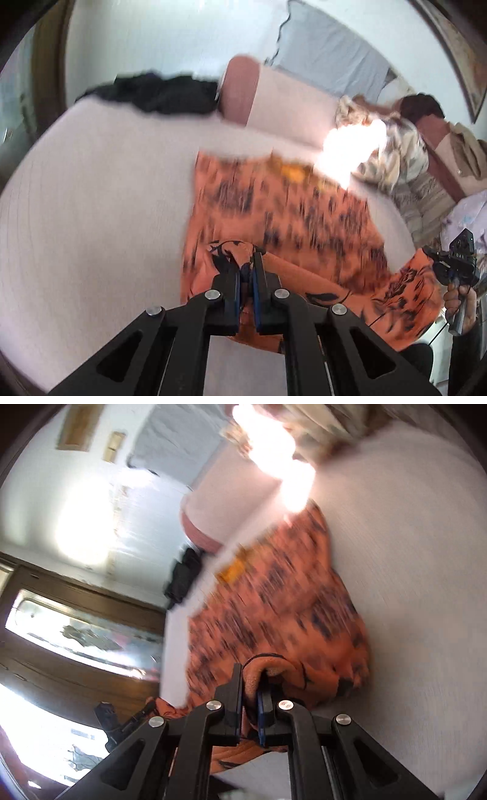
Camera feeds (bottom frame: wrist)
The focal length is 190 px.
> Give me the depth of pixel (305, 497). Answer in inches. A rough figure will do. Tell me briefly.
Maybe 13in.
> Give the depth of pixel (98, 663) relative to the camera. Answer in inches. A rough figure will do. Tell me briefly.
About 38in.
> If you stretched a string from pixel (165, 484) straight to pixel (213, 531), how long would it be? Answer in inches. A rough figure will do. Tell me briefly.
roughly 17in
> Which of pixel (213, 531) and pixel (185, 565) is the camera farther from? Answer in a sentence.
My answer is pixel (185, 565).
